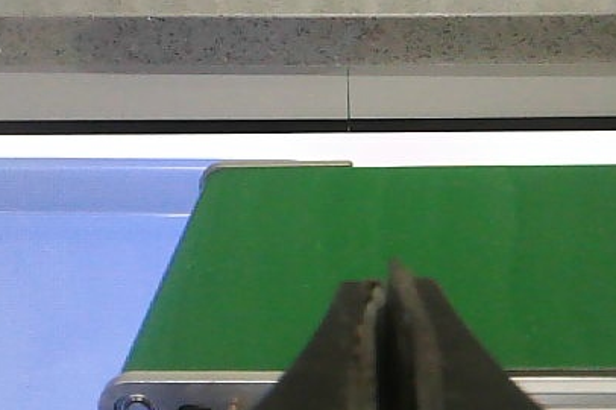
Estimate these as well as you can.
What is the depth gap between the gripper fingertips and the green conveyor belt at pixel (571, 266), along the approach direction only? About 17.6 cm.
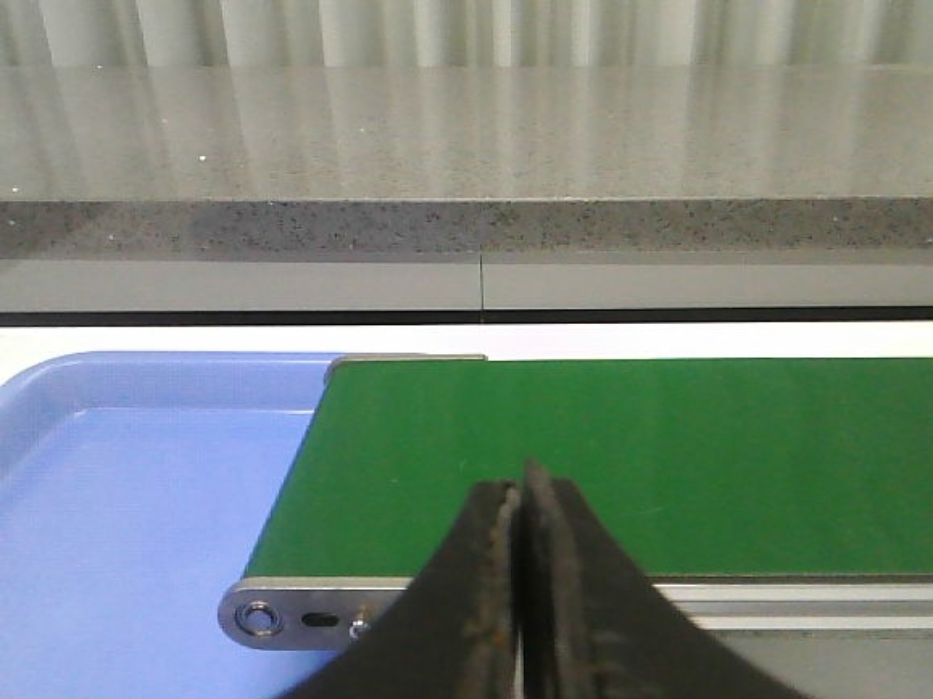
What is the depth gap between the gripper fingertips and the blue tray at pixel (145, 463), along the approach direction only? About 28.5 cm.
